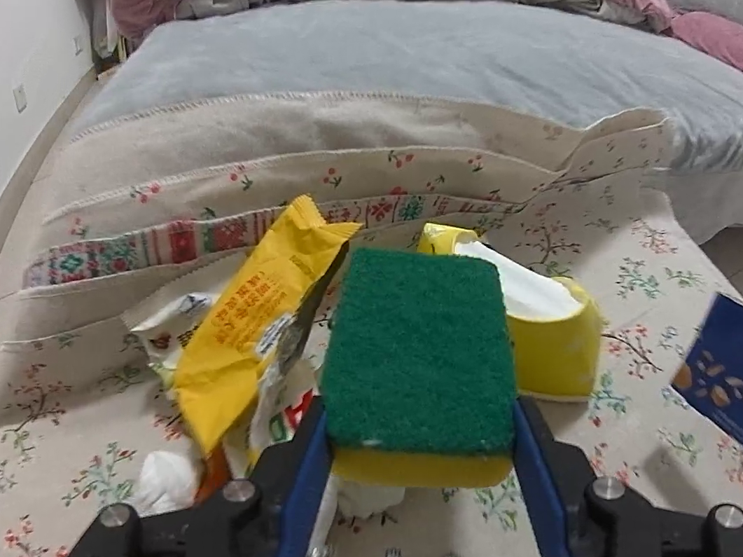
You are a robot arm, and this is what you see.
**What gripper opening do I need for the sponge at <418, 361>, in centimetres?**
~5.7 cm

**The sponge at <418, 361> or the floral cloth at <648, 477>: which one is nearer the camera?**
the sponge

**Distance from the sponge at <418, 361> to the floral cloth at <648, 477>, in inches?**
~7.1 in

